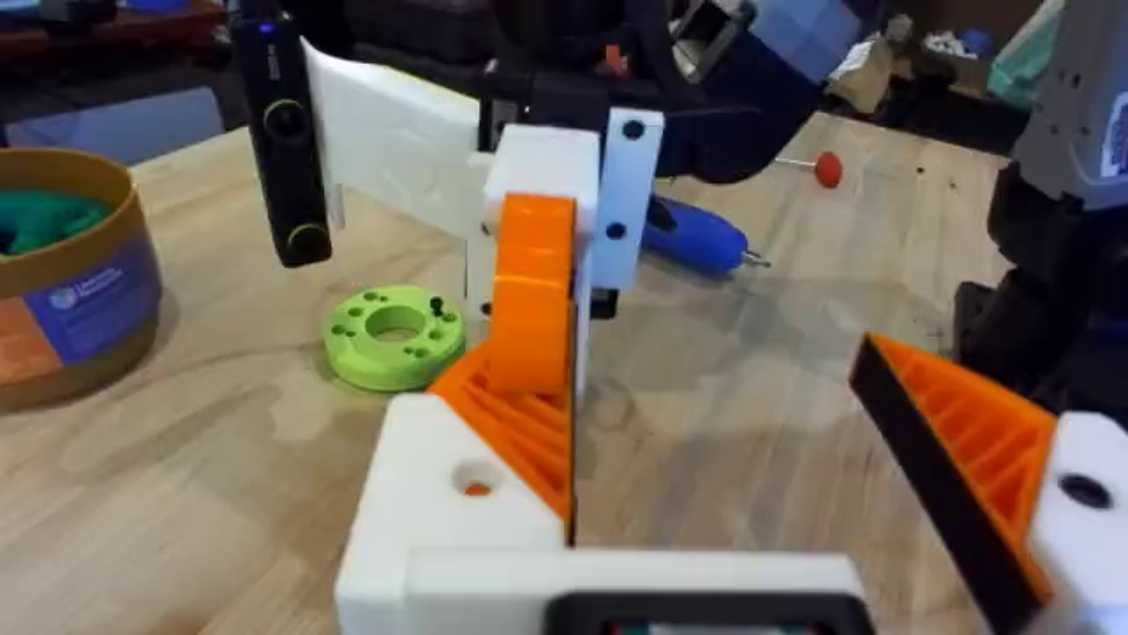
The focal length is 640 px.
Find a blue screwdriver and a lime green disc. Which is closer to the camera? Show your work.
Blue screwdriver: pixel (695, 235), depth ≈ 51.3 cm
Lime green disc: pixel (393, 332), depth ≈ 43.3 cm
Comparison: 43.3 < 51.3
Closer: lime green disc
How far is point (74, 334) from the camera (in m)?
0.340
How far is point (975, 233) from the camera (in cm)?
64.2
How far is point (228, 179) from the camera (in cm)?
58.5
